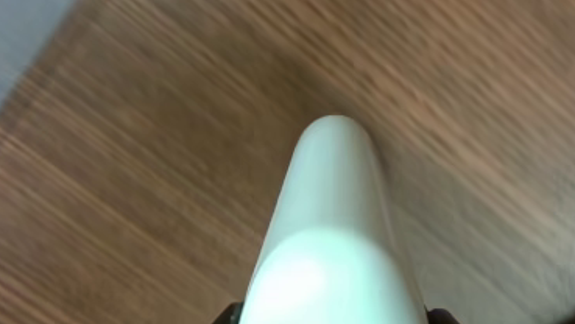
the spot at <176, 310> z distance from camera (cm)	18.9
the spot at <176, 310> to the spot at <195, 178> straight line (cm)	5.2
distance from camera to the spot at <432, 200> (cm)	16.2
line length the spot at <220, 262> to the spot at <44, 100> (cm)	7.8
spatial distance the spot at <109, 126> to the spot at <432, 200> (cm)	10.7
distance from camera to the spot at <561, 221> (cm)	15.7
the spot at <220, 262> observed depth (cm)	18.0
